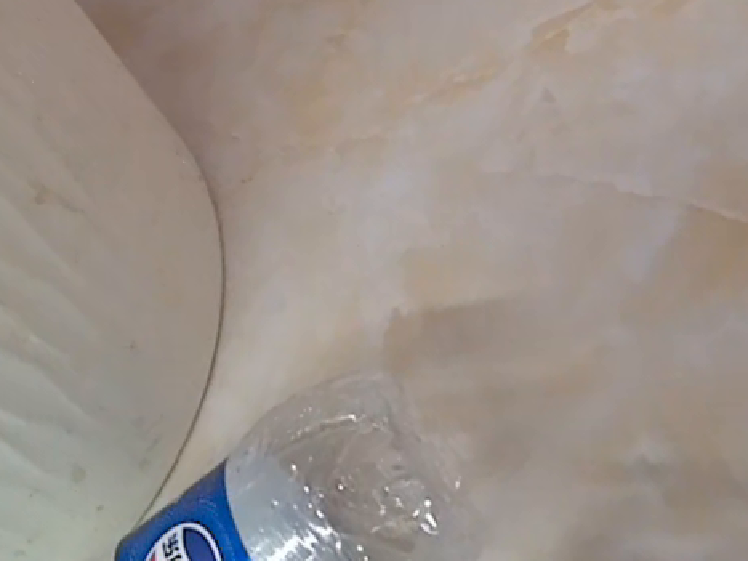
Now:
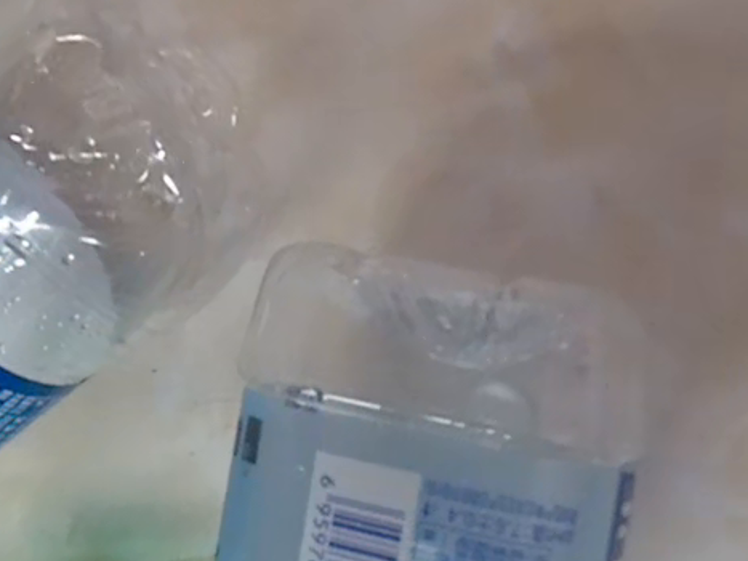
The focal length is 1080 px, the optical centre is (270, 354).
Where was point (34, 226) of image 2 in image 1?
[333, 537]
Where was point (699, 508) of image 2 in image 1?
out of view
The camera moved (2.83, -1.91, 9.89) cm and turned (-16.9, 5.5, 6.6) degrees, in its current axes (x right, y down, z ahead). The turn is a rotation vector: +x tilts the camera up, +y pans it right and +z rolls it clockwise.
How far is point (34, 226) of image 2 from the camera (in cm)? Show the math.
Match in image 1: (333, 537)
Lens distortion: small, but non-square pixels can throw off triangulation
Depth by eye: about 17.7 cm
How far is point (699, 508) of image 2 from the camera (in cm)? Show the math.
Match in image 1: out of view, so can't triangulate
Depth by eye: about 18.0 cm
